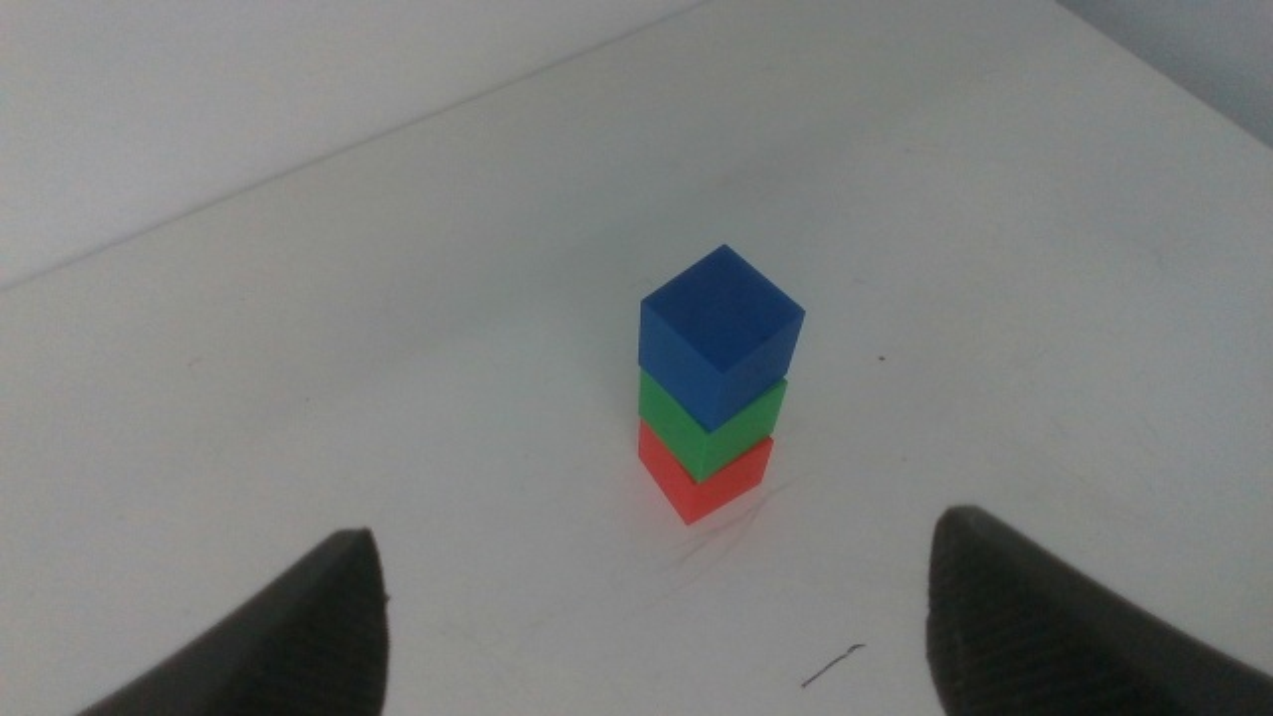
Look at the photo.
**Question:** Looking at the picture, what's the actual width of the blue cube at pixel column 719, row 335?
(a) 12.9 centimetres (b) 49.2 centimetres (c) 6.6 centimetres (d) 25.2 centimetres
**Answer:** (c)

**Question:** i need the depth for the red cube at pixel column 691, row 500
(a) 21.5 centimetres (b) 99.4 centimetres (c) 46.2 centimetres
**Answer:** (c)

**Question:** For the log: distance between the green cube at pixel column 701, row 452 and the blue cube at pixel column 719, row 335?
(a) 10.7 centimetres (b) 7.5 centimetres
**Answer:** (b)

